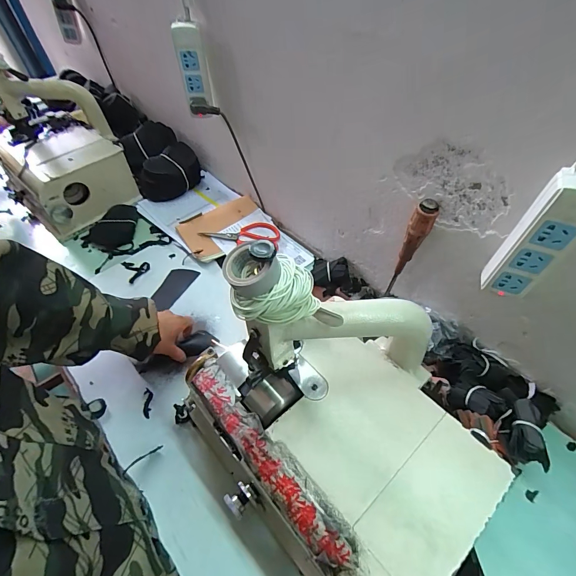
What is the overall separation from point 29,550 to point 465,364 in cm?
54.0

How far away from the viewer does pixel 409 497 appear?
1.206 feet

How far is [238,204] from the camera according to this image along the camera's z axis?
0.879 meters

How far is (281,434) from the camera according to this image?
41.0 centimetres

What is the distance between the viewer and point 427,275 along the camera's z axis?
23.13 inches

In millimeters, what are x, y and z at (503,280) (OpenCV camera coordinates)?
(269, -10, 433)

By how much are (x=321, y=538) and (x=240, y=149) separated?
735mm

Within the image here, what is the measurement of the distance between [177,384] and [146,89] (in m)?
0.812

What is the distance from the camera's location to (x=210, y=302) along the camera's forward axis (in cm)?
73.1

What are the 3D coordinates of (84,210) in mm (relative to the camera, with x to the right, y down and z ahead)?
(-492, -187, 839)

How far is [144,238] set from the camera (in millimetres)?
837

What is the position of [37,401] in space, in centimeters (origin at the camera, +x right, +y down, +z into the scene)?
(-26.6, 12.1, 36.9)

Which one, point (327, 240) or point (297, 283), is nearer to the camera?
point (297, 283)

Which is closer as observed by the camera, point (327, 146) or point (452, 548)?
point (452, 548)

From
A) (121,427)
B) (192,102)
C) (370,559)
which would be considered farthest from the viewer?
(192,102)

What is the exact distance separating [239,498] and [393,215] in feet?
1.548

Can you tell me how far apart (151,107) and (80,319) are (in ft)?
2.592

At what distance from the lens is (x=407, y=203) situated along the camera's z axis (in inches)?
20.82

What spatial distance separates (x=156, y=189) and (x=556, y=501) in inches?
39.26

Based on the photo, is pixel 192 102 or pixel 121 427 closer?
pixel 121 427

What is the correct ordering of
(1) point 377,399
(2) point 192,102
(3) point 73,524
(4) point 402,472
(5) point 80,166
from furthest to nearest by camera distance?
(5) point 80,166
(2) point 192,102
(1) point 377,399
(4) point 402,472
(3) point 73,524

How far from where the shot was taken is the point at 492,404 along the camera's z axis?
49.7 centimetres

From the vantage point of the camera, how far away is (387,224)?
0.587m
